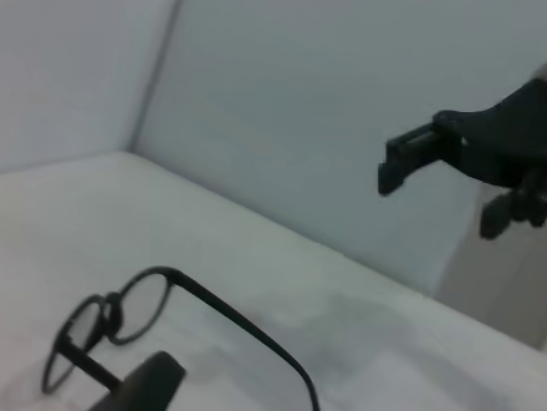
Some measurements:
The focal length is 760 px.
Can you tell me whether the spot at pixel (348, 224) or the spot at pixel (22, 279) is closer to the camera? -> Measured from the camera, the closer of the spot at pixel (348, 224) and the spot at pixel (22, 279) is the spot at pixel (22, 279).
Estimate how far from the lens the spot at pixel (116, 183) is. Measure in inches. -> Relative to the camera, the spot at pixel (116, 183) sits at a depth of 32.1 inches.
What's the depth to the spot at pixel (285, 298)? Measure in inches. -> Along the camera's viewing axis, the spot at pixel (285, 298) is 27.3 inches out.
